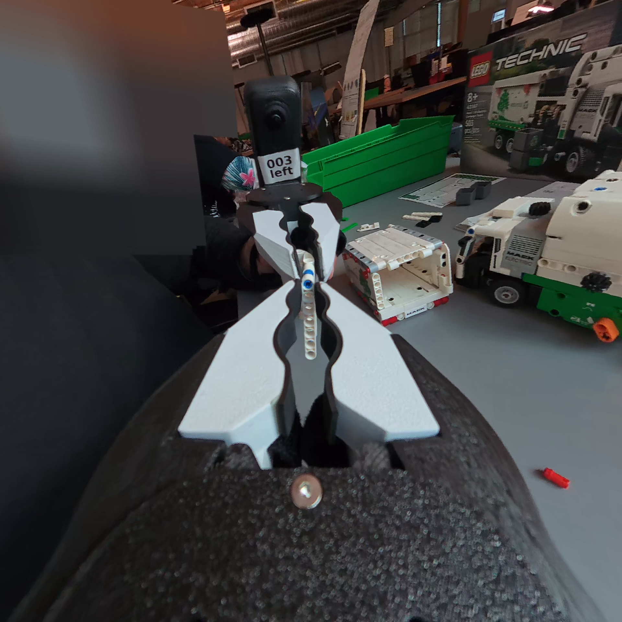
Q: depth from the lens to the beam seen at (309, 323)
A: about 15.4 cm
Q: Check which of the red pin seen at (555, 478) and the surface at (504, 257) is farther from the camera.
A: the surface at (504, 257)
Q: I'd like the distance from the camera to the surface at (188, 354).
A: about 31.5 cm
